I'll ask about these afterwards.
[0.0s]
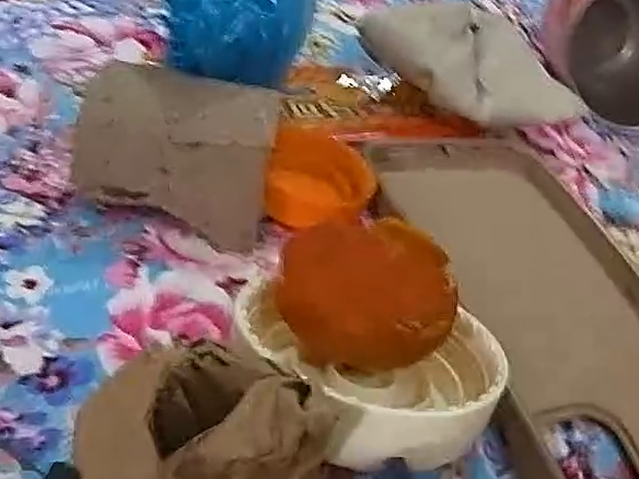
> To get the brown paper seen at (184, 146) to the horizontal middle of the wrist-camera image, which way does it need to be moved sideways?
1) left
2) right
2
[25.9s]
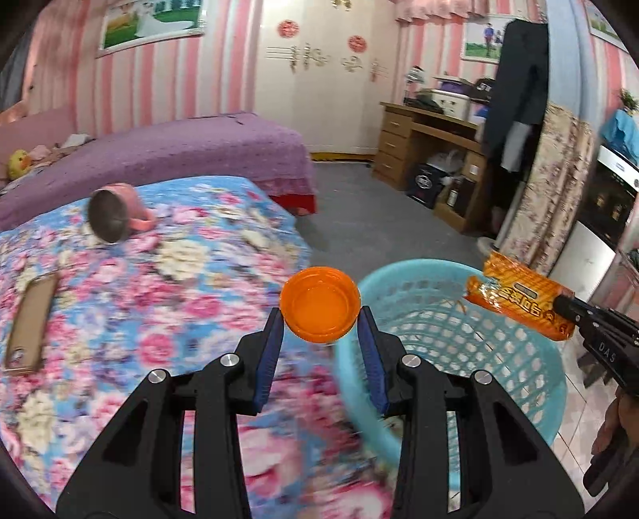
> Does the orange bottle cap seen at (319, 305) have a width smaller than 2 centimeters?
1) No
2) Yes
1
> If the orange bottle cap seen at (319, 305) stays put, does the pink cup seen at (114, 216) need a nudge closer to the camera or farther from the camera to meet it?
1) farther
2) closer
2
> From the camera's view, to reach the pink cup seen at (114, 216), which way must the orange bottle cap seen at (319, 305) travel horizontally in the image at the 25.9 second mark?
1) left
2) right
1
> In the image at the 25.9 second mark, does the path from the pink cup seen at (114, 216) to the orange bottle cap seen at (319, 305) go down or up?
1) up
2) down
2
